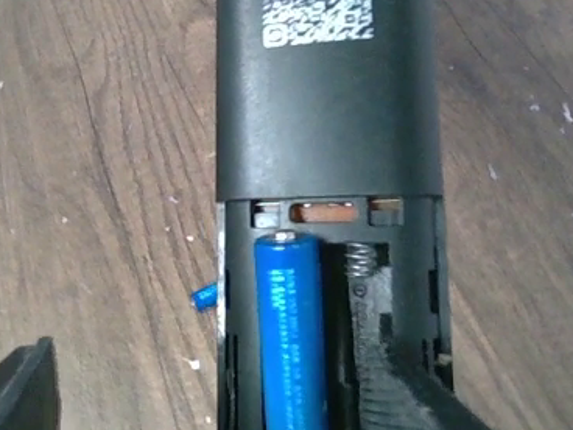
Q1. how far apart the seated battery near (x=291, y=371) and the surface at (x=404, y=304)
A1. 0.8 in

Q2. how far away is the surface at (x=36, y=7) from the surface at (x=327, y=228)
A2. 15.3 in

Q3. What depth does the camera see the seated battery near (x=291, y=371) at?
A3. 3.8 in

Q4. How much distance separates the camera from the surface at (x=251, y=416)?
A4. 4.0 in

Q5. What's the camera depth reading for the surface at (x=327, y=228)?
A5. 4.0 in

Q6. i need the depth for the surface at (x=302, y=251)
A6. 3.8 in

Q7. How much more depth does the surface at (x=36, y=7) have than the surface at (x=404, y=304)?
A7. 12.2 in

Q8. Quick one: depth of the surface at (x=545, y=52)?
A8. 16.4 in

